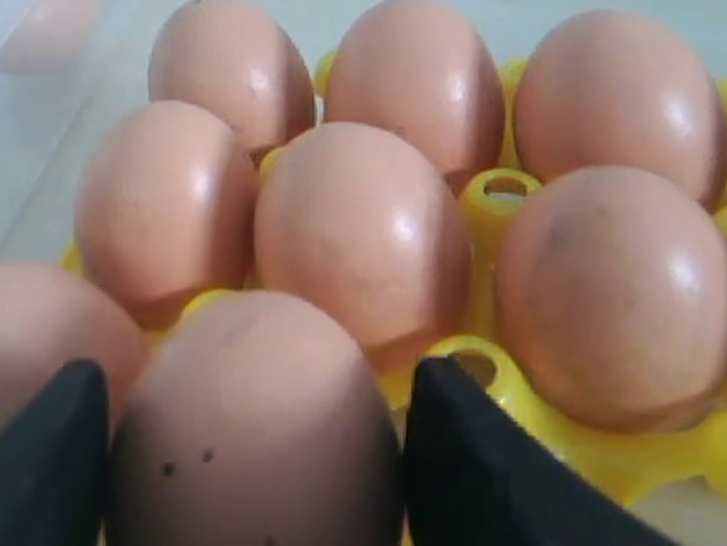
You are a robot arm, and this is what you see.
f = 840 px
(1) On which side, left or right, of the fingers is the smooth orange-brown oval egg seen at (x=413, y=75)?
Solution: Right
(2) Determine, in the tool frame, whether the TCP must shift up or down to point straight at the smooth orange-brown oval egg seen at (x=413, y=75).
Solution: Up
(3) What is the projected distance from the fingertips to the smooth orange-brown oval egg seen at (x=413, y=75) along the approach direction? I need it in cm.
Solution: Approximately 7.9 cm
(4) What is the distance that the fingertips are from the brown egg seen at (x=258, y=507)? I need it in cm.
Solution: Approximately 2.3 cm
